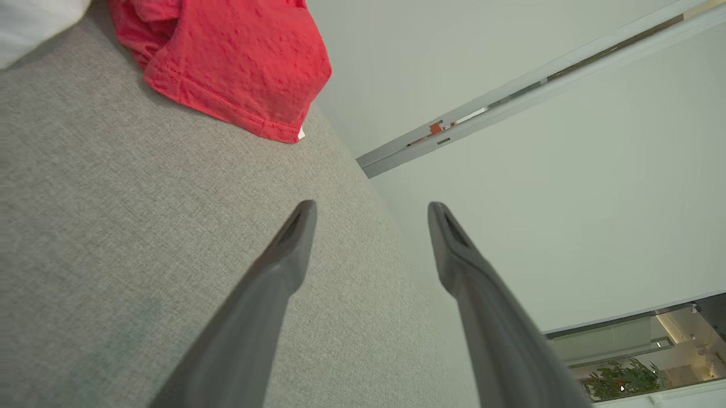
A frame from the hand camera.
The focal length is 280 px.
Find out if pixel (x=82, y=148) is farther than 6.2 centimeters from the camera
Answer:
yes
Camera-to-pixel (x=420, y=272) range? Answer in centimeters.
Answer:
The camera is 49.7 centimeters from pixel (x=420, y=272).
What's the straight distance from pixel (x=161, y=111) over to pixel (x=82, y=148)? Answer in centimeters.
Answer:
Best guess: 5.4 centimeters.
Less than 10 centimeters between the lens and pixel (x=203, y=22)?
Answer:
no
